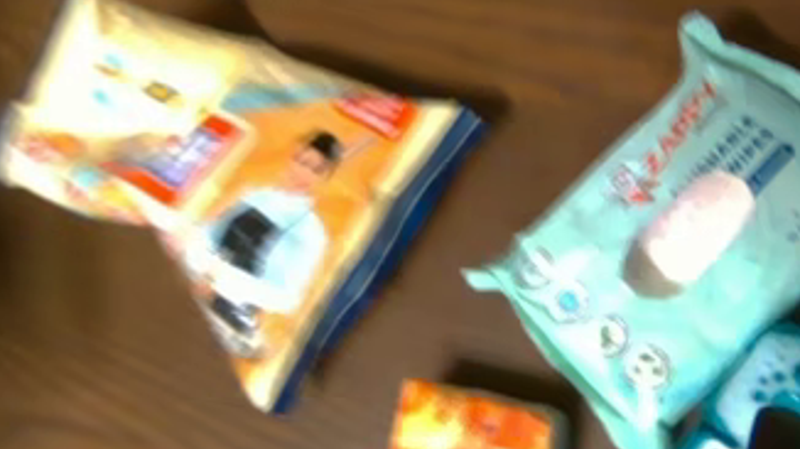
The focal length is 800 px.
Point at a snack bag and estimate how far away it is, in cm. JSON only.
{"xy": [180, 133], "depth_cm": 32.0}
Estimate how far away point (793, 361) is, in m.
0.21
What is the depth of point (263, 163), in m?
0.29
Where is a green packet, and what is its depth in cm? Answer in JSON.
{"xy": [734, 197], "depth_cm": 22.9}
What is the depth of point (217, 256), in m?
0.29
